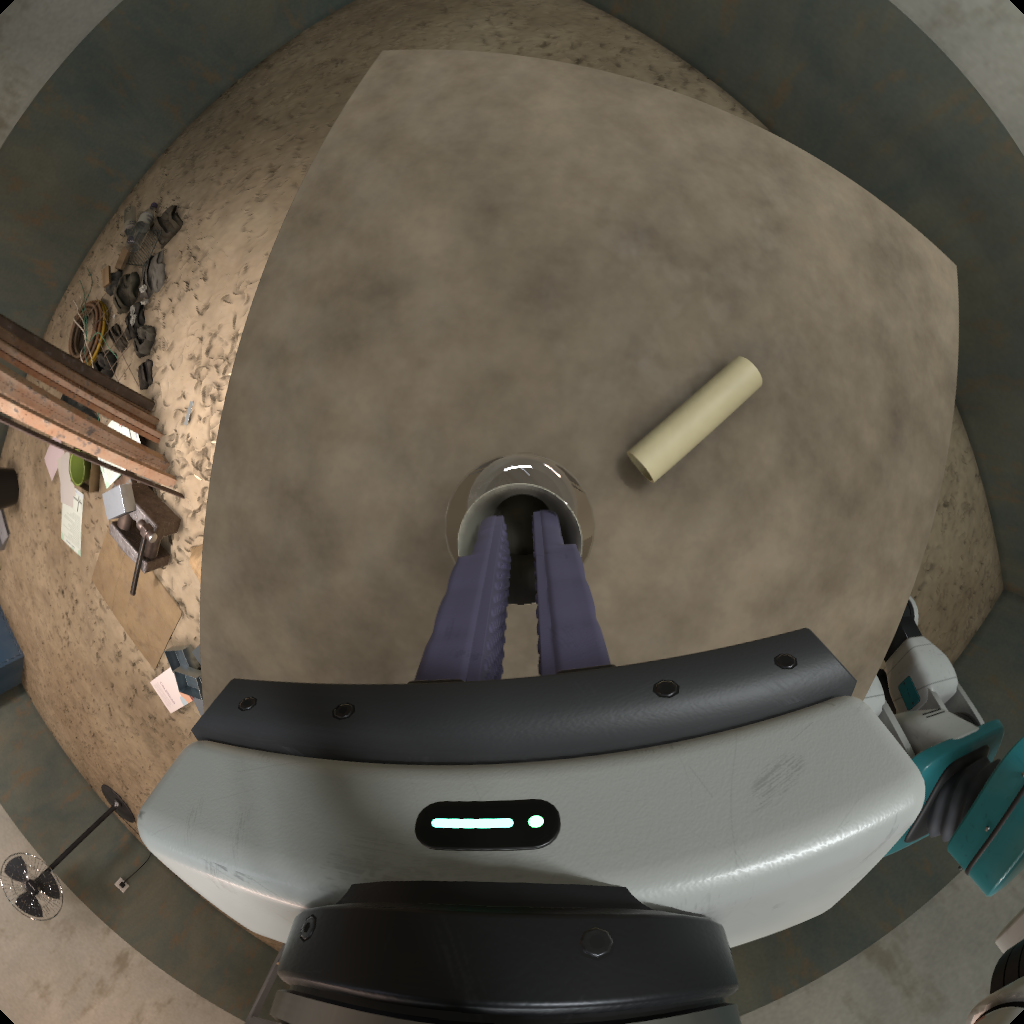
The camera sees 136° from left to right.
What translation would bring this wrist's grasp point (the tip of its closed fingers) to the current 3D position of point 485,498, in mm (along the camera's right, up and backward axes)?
(-16, 18, 21)

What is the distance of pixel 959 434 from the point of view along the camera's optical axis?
0.994m

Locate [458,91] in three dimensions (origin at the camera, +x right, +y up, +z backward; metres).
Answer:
(-0.050, 0.391, -0.261)

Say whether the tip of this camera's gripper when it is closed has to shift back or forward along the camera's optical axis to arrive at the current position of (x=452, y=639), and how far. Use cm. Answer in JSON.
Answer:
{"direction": "back", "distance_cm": 9.9}

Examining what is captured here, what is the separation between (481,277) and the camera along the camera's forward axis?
291 millimetres

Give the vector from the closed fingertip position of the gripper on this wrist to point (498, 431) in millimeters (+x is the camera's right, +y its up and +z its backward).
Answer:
(-14, 70, -99)

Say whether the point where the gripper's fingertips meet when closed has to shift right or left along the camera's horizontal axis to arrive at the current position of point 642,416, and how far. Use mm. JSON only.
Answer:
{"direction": "right", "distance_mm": 91}

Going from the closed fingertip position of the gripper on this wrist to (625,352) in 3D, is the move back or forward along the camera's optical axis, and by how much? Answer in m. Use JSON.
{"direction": "forward", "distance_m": 0.087}

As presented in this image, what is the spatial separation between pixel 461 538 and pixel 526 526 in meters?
0.058

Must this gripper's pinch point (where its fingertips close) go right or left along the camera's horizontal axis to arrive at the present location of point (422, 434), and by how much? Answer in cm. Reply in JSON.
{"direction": "left", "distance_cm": 7.1}

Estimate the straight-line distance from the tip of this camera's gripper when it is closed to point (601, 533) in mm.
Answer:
123

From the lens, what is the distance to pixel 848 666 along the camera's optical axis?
32.2cm

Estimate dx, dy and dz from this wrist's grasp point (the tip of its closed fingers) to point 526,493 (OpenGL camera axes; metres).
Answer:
(0.003, 0.022, -0.018)

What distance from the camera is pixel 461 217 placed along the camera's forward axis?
0.284 metres

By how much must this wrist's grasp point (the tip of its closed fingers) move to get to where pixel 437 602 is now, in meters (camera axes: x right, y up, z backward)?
(-0.063, -0.059, -0.120)

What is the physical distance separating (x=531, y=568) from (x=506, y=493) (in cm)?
4.3

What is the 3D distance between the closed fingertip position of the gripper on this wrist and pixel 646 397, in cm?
16.2

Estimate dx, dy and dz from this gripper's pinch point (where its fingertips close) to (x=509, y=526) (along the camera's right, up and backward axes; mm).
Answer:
(-6, 4, -31)

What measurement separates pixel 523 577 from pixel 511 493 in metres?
0.043

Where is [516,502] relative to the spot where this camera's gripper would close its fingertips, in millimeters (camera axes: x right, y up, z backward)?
(-2, 17, -28)
